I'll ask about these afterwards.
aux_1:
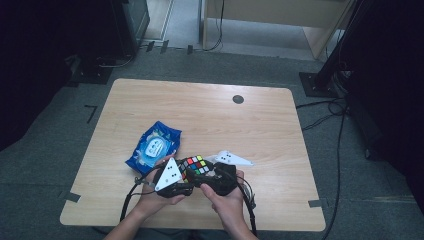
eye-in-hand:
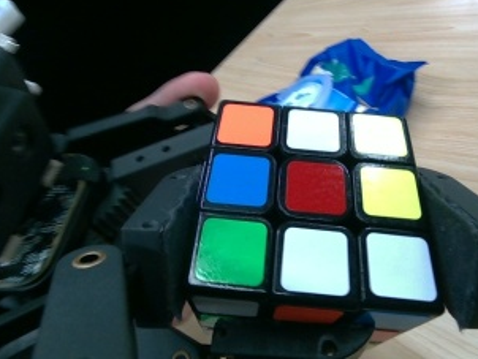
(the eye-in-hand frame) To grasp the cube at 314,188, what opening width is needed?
5.3 cm.
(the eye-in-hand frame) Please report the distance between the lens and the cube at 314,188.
8.2 cm.
